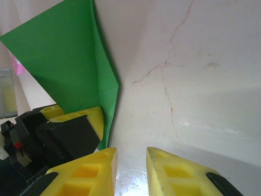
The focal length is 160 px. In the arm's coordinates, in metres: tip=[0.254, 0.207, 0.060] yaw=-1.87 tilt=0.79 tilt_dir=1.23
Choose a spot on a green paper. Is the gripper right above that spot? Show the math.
Green paper: at (61, 53)
Going straight down, the gripper lands at: (177, 122)
Offset right in the picture ≈ -0.113 m
Offset up in the picture ≈ 0.043 m
Picture right, in the arm's axes = (cos(yaw), sin(yaw)) = (cos(-1.87), sin(-1.87)) = (-0.295, -0.956)
Picture up, in the arm's axes = (-sin(yaw), cos(yaw)) = (0.956, -0.295)
Move = offset right · picture right + offset up · picture up = -0.113 · (-0.295, -0.956) + 0.043 · (0.956, -0.295) = (0.074, 0.095) m
New position = tip + move = (0.254, 0.207) + (0.074, 0.095) = (0.328, 0.302) m
Length of the move = √(0.074² + 0.095²) = 0.120 m
Lined up (within 0.02 m)? 0.120 ≥ 0.02, so no
